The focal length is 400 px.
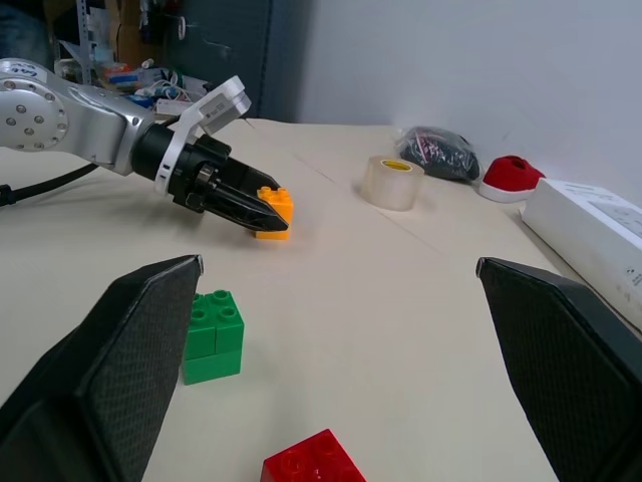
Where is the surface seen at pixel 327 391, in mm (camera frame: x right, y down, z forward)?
(7, 88, 229)

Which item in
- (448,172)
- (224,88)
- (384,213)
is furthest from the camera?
(448,172)

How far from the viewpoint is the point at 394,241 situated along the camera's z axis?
0.42 metres

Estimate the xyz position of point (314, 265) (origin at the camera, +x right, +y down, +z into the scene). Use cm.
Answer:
(-0.1, 2.3, 34.6)

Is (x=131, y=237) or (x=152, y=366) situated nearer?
(x=152, y=366)

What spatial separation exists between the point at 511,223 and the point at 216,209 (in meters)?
0.40

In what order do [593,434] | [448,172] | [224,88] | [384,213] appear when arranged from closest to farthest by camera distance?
[593,434]
[224,88]
[384,213]
[448,172]

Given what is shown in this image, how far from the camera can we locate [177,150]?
31.6 cm

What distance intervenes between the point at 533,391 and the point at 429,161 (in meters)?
0.63

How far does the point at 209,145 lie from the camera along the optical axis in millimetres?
337

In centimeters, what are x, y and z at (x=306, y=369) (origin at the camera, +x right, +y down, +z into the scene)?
(-0.6, 7.9, 24.1)

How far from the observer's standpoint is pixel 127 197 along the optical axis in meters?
0.39

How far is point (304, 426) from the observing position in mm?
206

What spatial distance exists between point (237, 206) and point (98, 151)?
0.12 metres

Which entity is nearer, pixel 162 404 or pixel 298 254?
pixel 162 404

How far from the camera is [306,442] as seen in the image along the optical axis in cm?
15.6

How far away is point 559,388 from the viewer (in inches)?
2.70

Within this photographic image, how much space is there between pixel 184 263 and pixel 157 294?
0.02 meters

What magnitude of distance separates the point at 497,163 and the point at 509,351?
24.01 inches

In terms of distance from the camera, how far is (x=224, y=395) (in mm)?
215

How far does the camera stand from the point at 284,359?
0.24m

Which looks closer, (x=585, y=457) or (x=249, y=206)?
(x=585, y=457)
